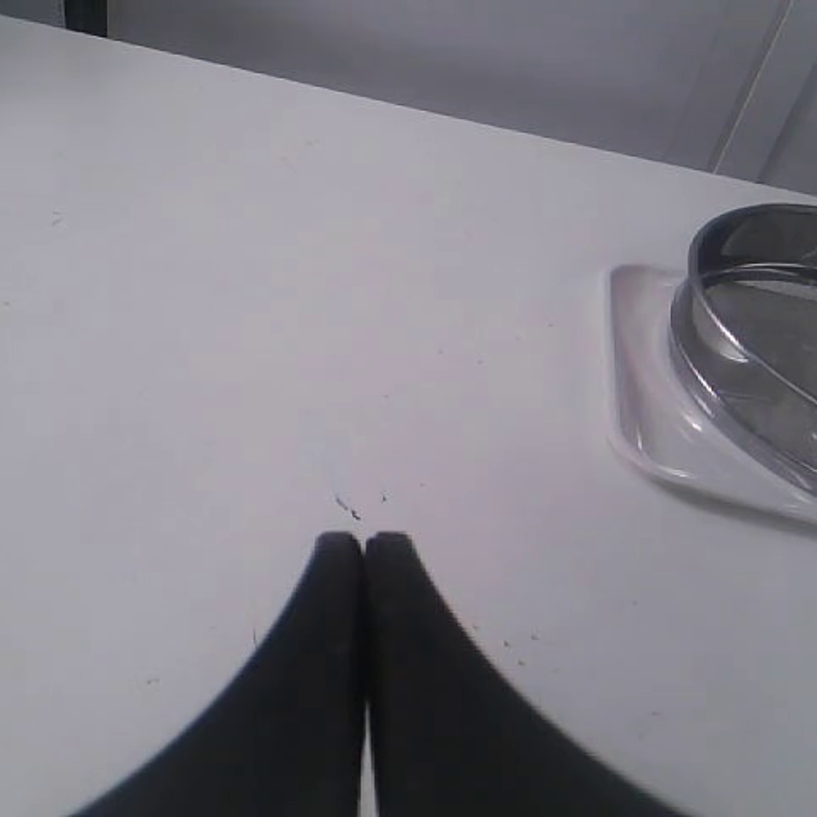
> Determine the left-right offset of the sieve @ x=761, y=366 from the fingertips.
182 millimetres to the right
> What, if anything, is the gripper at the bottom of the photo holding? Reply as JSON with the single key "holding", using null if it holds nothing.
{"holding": null}
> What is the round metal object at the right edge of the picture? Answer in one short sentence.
It is a sieve with a metal rim.
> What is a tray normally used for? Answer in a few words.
Holding or carrying things
> Report the depth value at the sieve @ x=761, y=366.
377 millimetres
